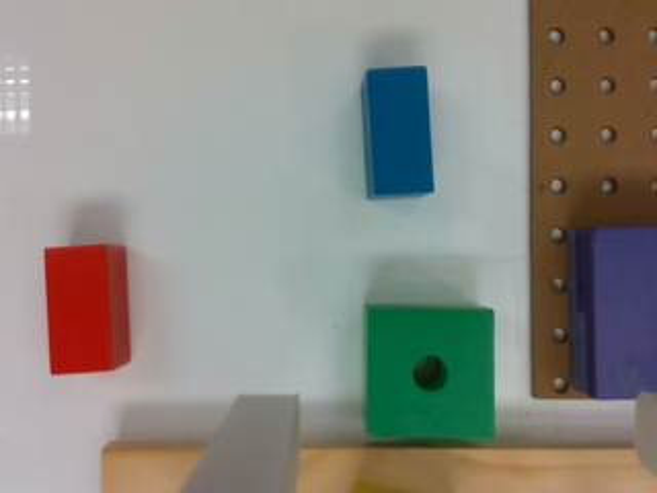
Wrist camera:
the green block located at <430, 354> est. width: 5.8 cm
